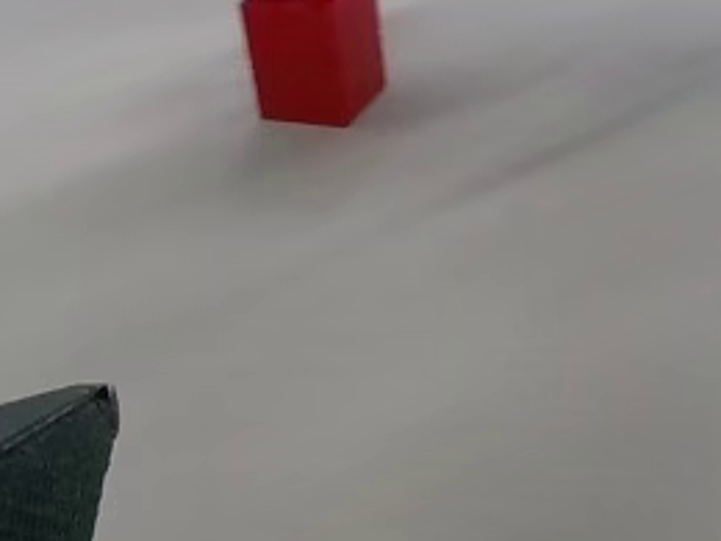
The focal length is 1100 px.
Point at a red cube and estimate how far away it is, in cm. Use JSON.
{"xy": [311, 23], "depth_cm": 31.9}
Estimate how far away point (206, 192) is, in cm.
31.2
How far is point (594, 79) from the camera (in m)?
0.341
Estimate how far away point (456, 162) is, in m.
0.310
